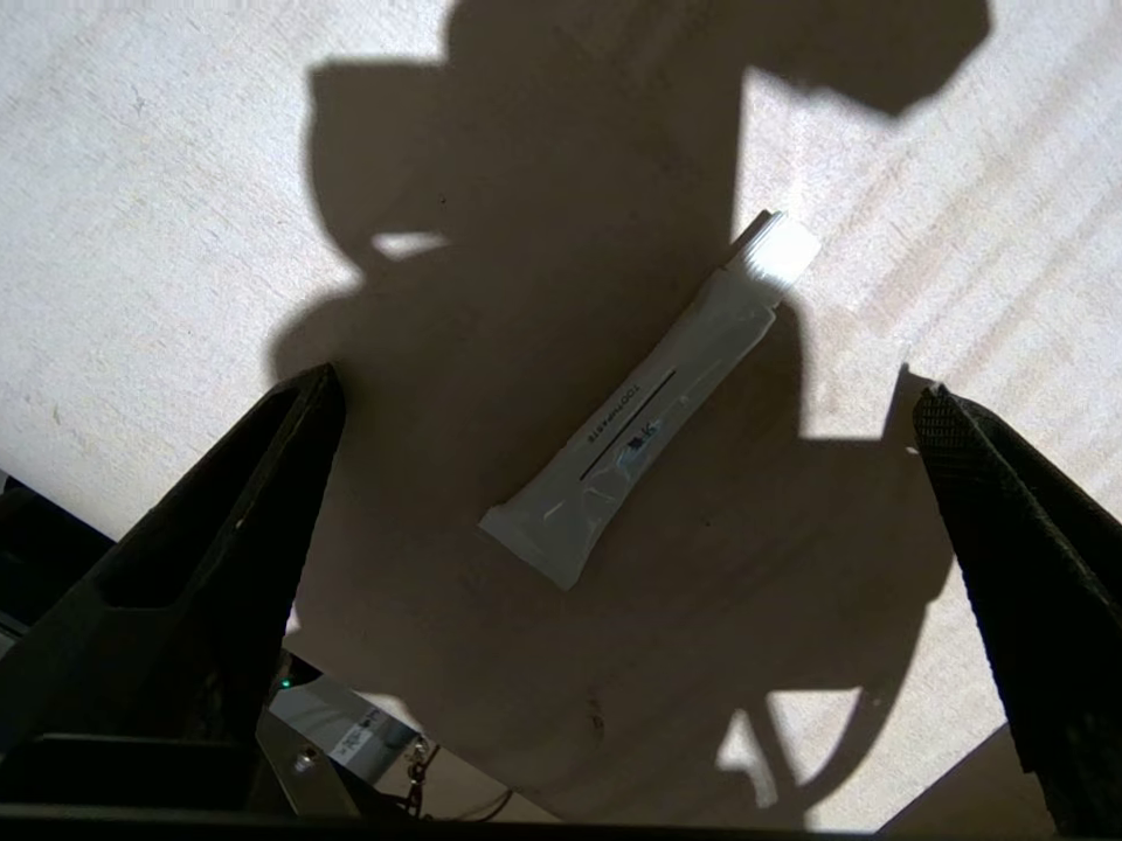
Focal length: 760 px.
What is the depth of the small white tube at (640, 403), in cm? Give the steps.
True size ≈ 7.3 cm
Endpoints: (522, 558), (783, 216)
Size in the image = sqrt((783 - 522)^2 + (558 - 216)^2) = 430 px
Distance = focal length * true size / size in the image = 760 * 7.3 / 430 = 12.9 cm
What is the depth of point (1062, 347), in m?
0.133
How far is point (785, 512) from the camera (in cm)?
14.0
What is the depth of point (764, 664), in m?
0.151
